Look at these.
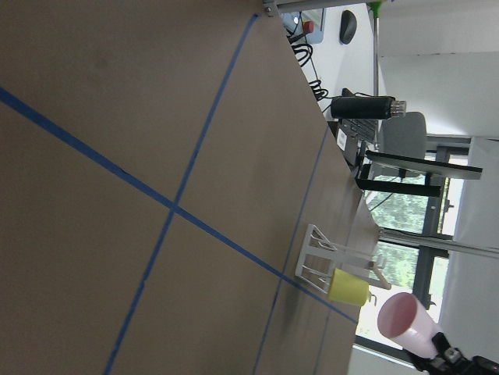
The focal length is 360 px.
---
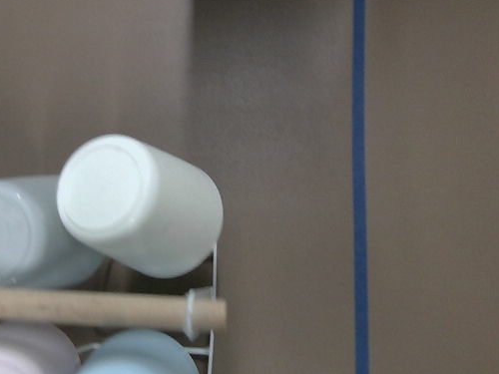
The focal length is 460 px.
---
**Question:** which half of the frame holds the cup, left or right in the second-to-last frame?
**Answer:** right

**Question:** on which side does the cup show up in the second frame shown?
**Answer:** left

